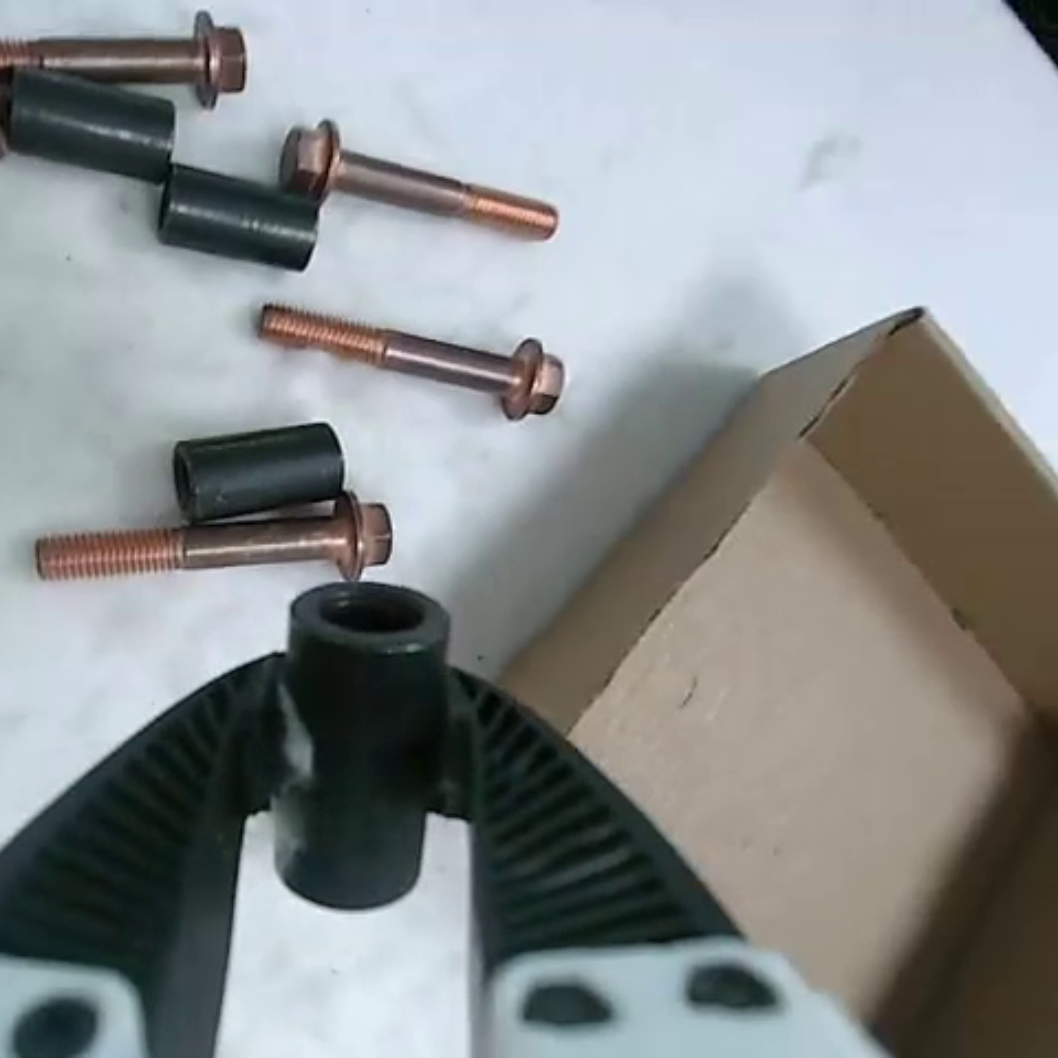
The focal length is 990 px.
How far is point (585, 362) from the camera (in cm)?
25.7
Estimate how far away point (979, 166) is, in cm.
32.2
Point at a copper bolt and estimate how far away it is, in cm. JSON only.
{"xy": [314, 166], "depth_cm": 22.2}
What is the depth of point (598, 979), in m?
0.077
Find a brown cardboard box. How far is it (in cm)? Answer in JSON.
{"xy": [814, 662], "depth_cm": 26.2}
